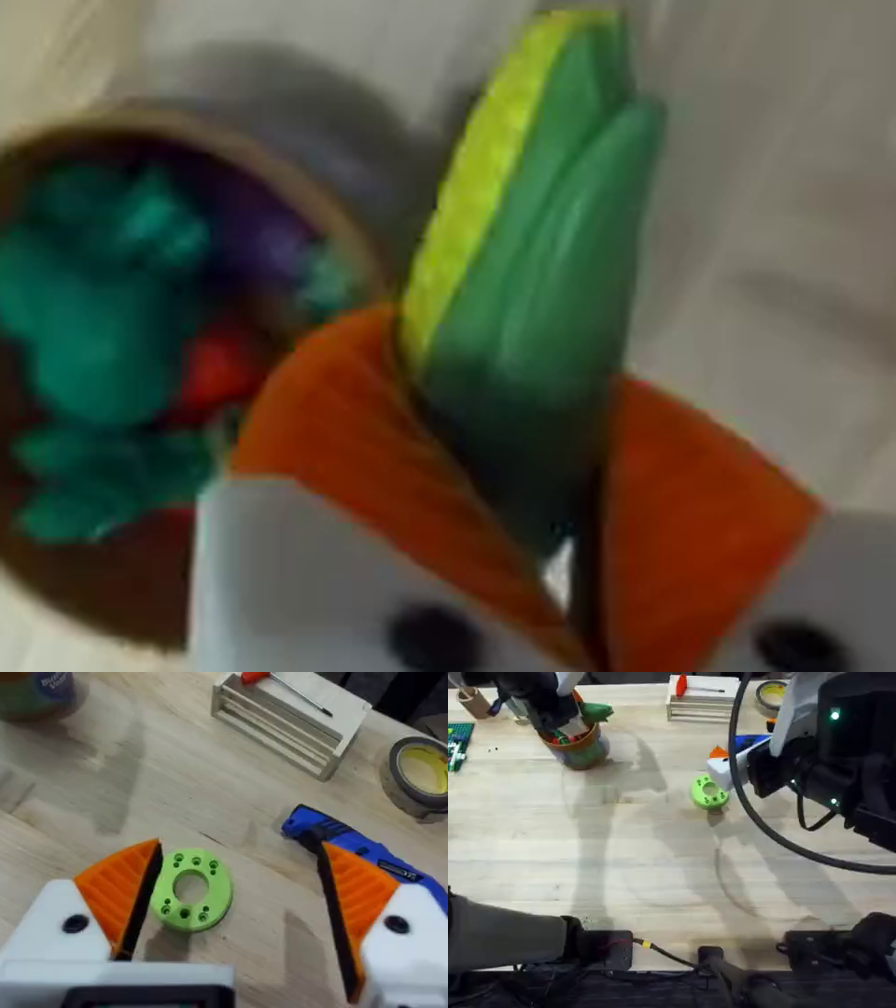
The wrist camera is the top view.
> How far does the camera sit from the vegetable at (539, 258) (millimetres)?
182
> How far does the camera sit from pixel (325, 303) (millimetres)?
321
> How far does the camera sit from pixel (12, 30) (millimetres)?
384
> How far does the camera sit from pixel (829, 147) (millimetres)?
348
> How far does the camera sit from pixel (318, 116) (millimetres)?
372
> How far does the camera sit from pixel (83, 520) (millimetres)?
318
